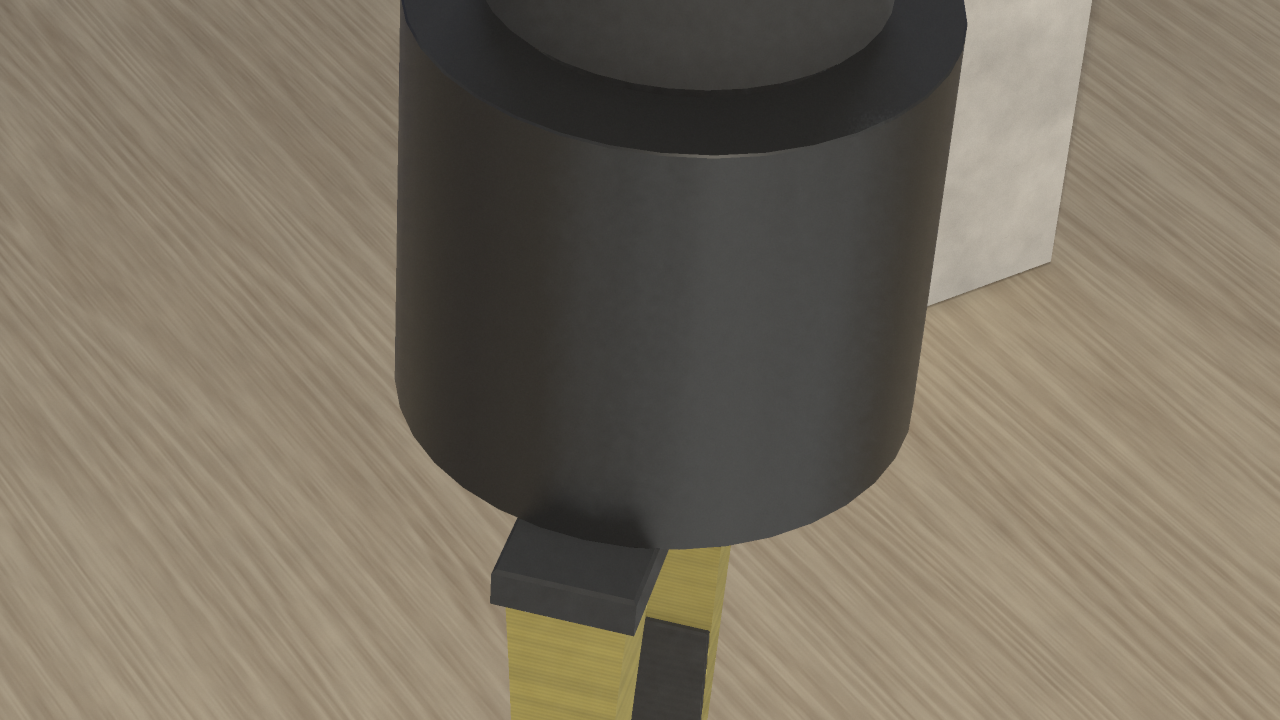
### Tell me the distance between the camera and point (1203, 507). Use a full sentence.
As far as I can tell, point (1203, 507) is 2.09 metres from the camera.

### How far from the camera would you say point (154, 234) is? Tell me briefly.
The distance between the lens and point (154, 234) is 2.28 metres.

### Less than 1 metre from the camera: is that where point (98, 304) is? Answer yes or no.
no

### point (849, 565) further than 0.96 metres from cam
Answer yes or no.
yes

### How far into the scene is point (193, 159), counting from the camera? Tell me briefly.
Measured from the camera, point (193, 159) is 2.36 metres away.

